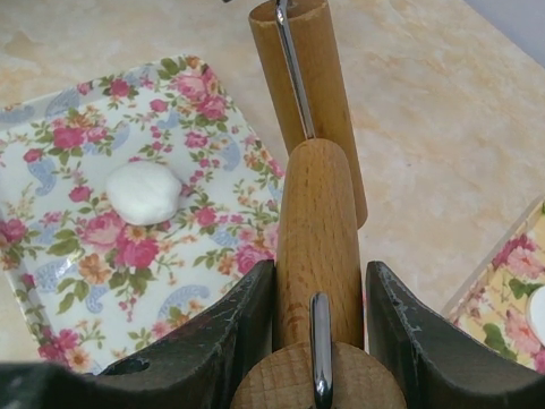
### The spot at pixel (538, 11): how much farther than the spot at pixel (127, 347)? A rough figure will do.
~0.17 m

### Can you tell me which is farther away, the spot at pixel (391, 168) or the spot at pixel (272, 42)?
The spot at pixel (391, 168)

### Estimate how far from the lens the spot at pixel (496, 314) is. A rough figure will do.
~0.39 m

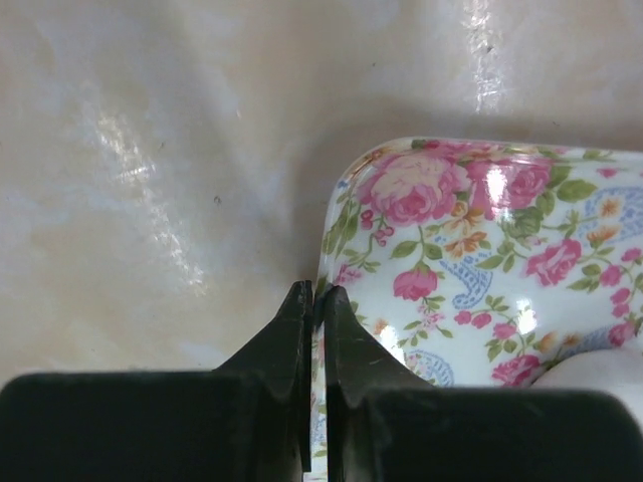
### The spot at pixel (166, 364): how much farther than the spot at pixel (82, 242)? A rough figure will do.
~0.03 m

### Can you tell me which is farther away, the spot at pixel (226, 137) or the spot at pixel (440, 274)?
The spot at pixel (440, 274)

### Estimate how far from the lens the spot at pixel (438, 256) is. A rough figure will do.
~0.15 m

